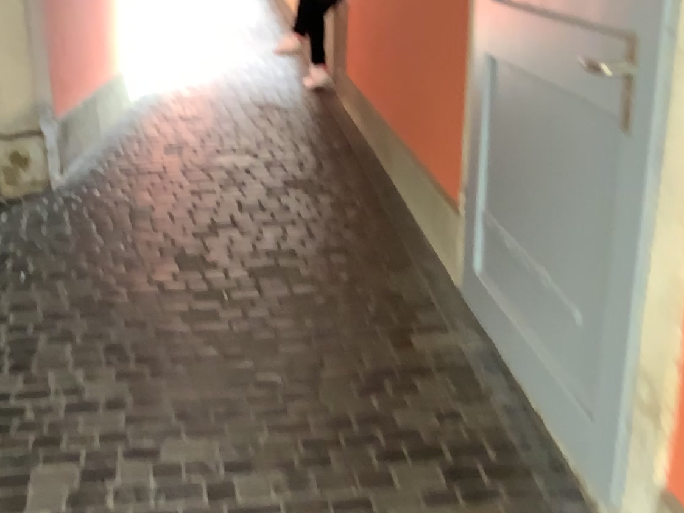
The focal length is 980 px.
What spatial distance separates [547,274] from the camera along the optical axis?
2.64 meters

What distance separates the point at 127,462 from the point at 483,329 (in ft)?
4.29

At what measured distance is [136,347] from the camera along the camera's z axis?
316 centimetres

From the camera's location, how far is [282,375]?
9.84ft

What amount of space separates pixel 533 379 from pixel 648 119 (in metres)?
1.02

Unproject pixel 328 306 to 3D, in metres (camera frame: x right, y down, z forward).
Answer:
(-0.05, 0.18, 3.49)

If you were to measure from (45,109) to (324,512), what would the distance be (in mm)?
2919

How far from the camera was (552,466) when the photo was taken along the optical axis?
255 centimetres

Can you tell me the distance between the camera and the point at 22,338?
3.21 meters

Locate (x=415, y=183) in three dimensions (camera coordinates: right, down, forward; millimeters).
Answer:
(321, -323, 4355)

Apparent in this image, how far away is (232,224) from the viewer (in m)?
4.26

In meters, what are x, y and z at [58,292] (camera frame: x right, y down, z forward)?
(-1.06, 0.14, 3.58)

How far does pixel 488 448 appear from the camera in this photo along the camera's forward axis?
8.65ft

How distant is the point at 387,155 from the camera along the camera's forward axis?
4872mm

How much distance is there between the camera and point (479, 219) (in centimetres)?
332
